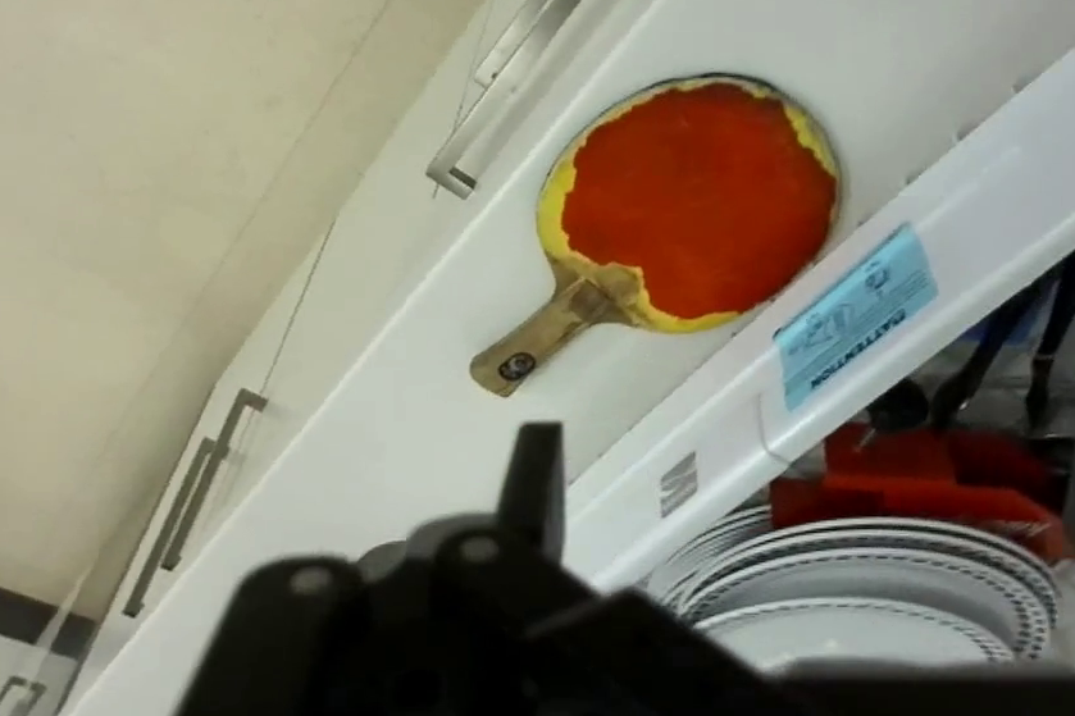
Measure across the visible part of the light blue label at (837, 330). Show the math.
True span ≈ 10.5 cm
Edges: (781, 379), (927, 254)
Apparent span = √((927 - 781)² + (379 - 254)²) = 192 px
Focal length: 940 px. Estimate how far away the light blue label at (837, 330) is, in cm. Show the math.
Distance from the camera = focal length · true span / apparent span = 940 · 10.5 / 192 = 51.4 cm
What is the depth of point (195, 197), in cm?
156.4
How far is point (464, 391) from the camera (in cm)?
60.5
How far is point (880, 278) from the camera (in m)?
0.49
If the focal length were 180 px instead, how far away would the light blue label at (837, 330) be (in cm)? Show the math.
Distance from the camera = focal length · true span / apparent span = 180 · 10.5 / 192 = 9.8 cm
